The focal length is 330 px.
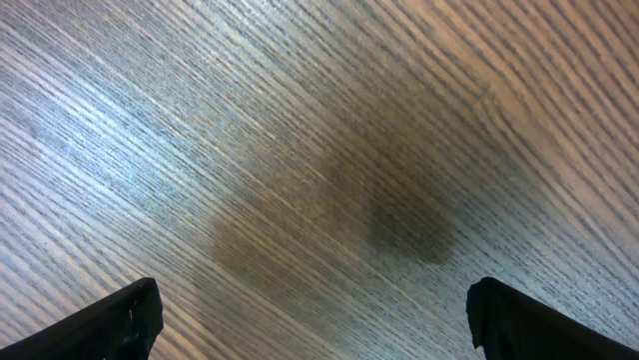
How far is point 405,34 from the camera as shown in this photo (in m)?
0.091

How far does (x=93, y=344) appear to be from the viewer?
67mm

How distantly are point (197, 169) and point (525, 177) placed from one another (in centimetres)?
10.4

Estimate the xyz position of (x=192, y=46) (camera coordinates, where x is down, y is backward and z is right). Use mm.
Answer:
(-40, -96, -38)

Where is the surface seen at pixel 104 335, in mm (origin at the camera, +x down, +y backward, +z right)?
(34, -71, -48)

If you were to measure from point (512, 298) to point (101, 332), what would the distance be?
9.5 centimetres

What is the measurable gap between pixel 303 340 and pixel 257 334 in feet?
0.059

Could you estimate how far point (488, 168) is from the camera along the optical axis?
0.099m

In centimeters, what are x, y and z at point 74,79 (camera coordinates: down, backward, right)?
(-3.2, -10.1, -7.8)

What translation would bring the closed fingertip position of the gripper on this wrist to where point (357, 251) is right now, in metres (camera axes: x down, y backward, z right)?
(-0.010, -0.016, 0.014)

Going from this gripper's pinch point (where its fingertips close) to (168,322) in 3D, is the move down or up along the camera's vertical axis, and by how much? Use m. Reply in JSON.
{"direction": "down", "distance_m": 0.022}

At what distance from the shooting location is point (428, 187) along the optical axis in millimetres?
102

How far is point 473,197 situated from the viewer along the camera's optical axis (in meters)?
0.102

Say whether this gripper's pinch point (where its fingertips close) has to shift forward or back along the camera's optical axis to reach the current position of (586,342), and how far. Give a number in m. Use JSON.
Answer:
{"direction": "back", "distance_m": 0.036}

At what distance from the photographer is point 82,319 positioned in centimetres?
6.7

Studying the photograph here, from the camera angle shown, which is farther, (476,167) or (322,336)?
(322,336)

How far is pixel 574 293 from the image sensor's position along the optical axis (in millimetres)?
109

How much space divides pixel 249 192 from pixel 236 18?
5.3 centimetres

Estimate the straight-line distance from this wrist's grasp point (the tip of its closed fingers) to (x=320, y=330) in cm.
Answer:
3.5

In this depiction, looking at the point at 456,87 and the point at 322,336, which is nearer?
the point at 456,87

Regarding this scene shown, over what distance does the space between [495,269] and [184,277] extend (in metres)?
0.110

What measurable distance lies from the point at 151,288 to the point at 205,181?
0.118ft

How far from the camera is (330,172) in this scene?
0.104m

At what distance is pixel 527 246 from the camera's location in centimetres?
10.6

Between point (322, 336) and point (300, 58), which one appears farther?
point (322, 336)
